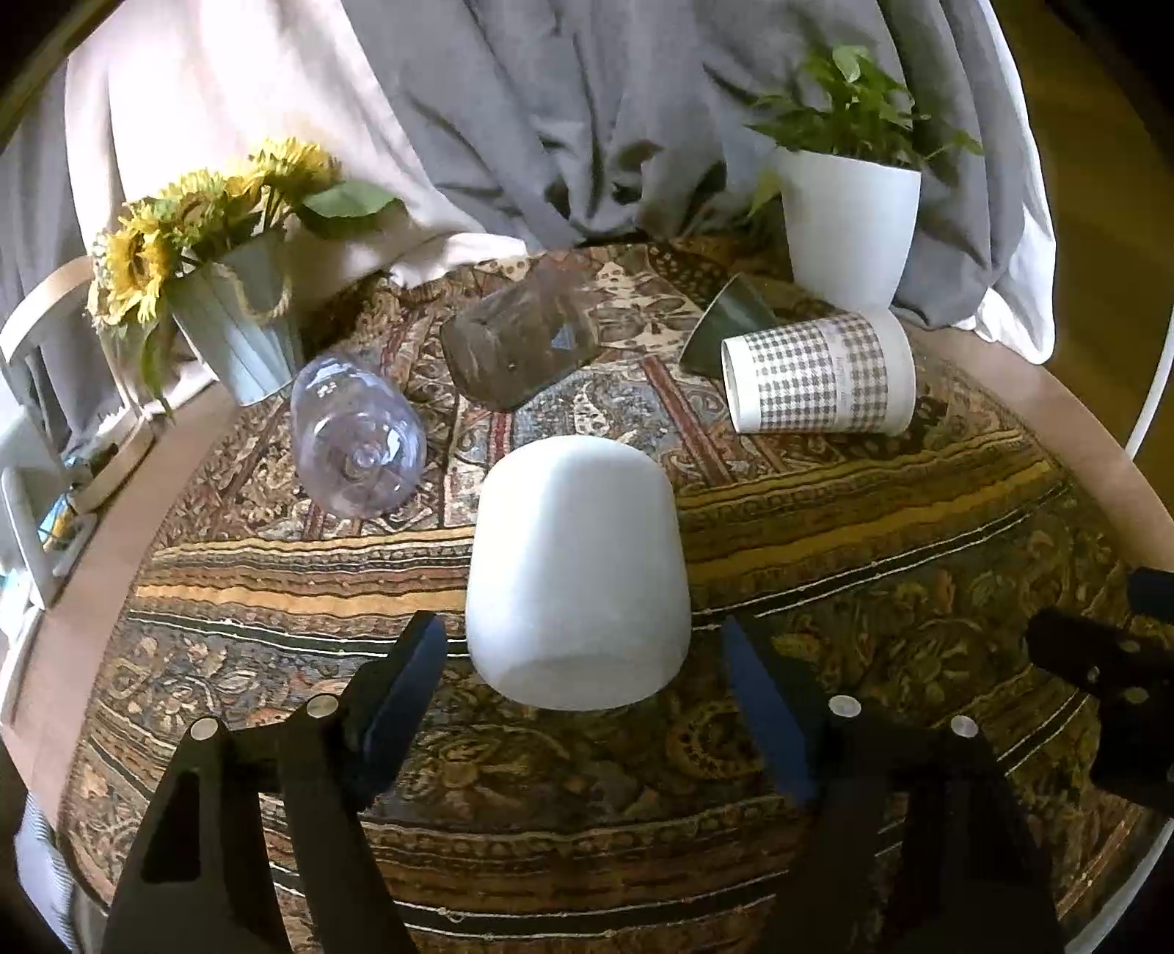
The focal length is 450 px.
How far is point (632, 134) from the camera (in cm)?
32.3
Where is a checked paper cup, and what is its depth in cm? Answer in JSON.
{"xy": [819, 382], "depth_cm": 18.7}
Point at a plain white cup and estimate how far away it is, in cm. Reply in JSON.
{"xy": [577, 569], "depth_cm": 10.8}
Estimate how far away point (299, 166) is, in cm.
27.8
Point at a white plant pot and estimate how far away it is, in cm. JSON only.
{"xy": [844, 221], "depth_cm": 27.7}
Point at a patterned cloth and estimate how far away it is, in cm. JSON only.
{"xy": [844, 514], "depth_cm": 18.1}
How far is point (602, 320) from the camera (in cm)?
36.5
